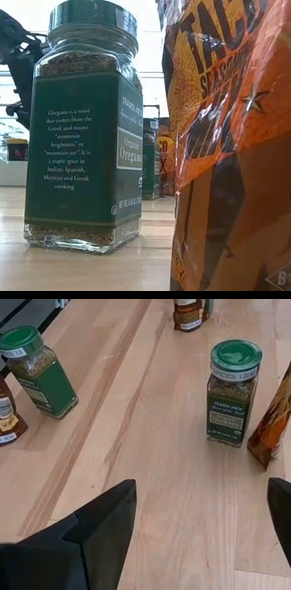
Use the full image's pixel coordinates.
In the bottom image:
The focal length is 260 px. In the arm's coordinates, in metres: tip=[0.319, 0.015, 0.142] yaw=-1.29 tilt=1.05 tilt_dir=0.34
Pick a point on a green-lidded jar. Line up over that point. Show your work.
Green-lidded jar: pixel (234, 391)
Where the gripper would land: (205, 575)
Error right in the image ≈ 0.035 m
Error up in the image ≈ 0.130 m
Image right, in the arm's axes = (cos(yaw), sin(yaw)) = (cos(-1.29), sin(-1.29)) = (0.277, -0.961)
Image up, in the arm's axes = (-sin(yaw), cos(yaw)) = (0.961, 0.277)
Move = error right * image right + error up * image up = 0.035 * (0.277, -0.961) + 0.130 * (0.961, 0.277) = (0.135, 0.002) m
Target = tip + move = (0.319, 0.015) + (0.135, 0.002) = (0.454, 0.017) m
Distance to move = sqrt(0.135^2 + 0.002^2) = 0.135 m
Lined up before moving (within 0.02 m)? 0.135 >= 0.02, so no
